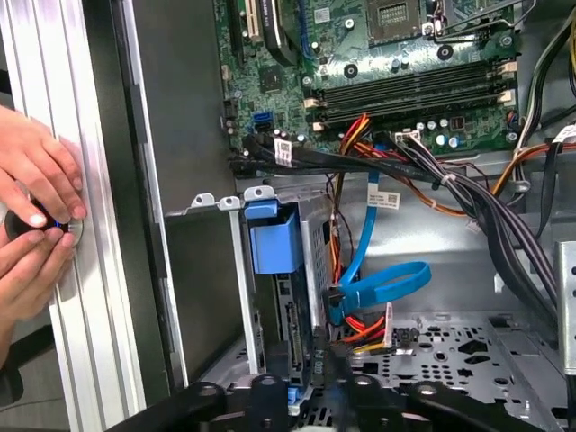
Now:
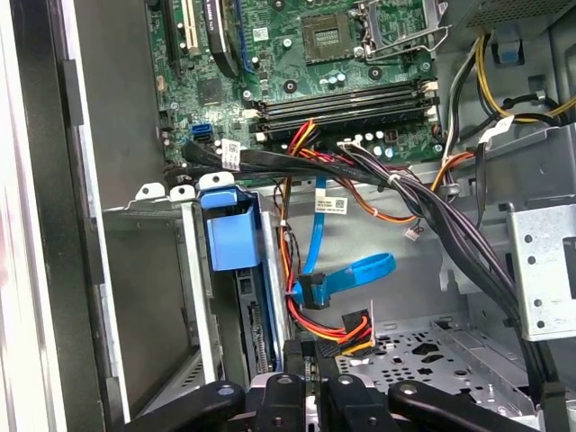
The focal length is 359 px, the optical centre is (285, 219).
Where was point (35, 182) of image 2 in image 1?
[112, 193]
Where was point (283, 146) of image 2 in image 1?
[340, 135]
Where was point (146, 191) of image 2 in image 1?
[199, 200]
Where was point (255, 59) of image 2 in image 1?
[315, 44]
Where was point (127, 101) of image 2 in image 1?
[191, 100]
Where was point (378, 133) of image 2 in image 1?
[442, 121]
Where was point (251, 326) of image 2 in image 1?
[288, 322]
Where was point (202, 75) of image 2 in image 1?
[263, 62]
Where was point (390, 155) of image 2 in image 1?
[454, 144]
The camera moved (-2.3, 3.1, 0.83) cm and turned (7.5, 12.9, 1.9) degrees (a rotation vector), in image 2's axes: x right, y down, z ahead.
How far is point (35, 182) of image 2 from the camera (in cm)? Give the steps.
Same point in image 1: (112, 193)
Lens distortion: small
Without the rotation = (112, 193) rotated by (-7.5, -12.9, -1.9) degrees = (-2, 248)
Parallax in y = 248 - 182 = 66 px
Pixels from centre = 248 - 219 = 29 px
Depth = (focal length · move down - pixels from centre · move ahead) / parallax = (359 · 3.1 - 29 · 0.83) / 66 = (1112.9 - 24.07) / 66 = 1088.83 / 66 = 16.5 cm
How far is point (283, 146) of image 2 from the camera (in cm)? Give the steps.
Same point in image 1: (340, 135)
Lens distortion: small
Without the rotation = (340, 135) rotated by (-7.5, -12.9, -1.9) degrees = (256, 184)
Parallax in y = 184 - 146 = 38 px
Pixels from centre = 184 - 219 = -35 px
Depth = (focal length · move down - pixels from centre · move ahead) / parallax = (359 · 3.1 - (-35) · 0.83) / 38 = (1112.9 - (-29.05)) / 38 = 1141.95 / 38 = 30.1 cm
